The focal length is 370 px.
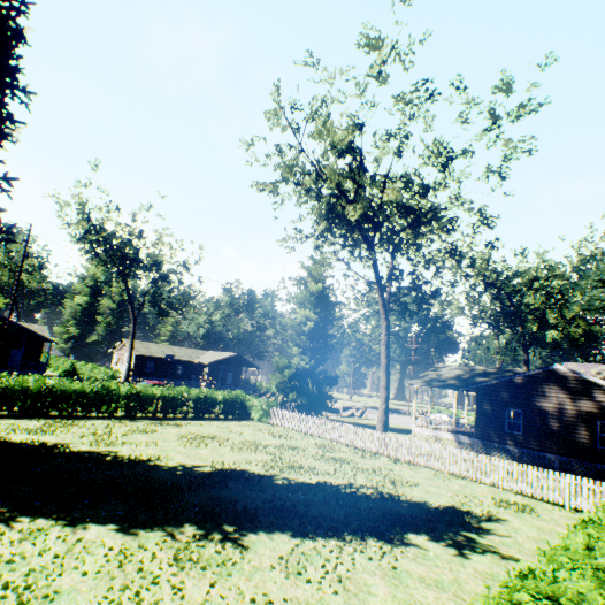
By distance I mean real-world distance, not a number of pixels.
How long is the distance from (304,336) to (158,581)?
28629 mm

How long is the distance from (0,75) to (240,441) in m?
19.0

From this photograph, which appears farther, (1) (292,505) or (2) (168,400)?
(2) (168,400)

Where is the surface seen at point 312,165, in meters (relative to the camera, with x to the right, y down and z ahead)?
(0.59, -8.49, 23.51)

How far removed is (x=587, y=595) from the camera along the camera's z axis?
442cm

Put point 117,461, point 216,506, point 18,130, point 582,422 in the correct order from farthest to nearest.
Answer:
1. point 582,422
2. point 18,130
3. point 117,461
4. point 216,506

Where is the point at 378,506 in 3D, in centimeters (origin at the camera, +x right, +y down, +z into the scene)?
(259, 697, 1212)

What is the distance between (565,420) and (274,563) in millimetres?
22857

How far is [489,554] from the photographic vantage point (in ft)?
30.6

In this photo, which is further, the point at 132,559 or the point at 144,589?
the point at 132,559

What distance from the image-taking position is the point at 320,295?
121ft

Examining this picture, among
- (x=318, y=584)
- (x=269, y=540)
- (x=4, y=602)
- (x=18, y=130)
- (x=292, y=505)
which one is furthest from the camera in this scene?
(x=18, y=130)

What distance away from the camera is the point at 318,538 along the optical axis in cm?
909

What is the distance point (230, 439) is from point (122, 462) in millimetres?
7646

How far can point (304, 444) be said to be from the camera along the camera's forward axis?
2185 centimetres

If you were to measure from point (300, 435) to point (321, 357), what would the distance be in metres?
11.1

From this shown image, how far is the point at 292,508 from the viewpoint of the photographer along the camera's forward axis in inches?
432

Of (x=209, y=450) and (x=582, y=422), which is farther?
(x=582, y=422)

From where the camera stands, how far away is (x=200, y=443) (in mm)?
18639

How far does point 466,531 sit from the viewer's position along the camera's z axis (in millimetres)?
10751

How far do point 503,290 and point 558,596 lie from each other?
4721 cm

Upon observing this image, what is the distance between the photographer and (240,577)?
6931mm

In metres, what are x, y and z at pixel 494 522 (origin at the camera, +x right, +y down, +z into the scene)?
(6.37, 7.37, 11.86)
